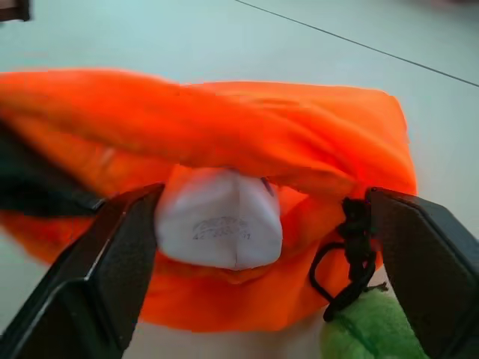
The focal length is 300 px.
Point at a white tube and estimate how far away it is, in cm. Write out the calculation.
Location: (218, 224)
Opposite edges: (157, 209), (281, 227)
Size in the image = √((281 - 157)² + (227 - 209)²) = 125 px
True size ≈ 3.9 cm
Distance from the camera = focal length · true size / size in the image = 300 · 3.9 / 125 = 9.4 cm
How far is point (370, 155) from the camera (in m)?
0.101
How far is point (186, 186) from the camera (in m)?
0.089
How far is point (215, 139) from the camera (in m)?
0.083
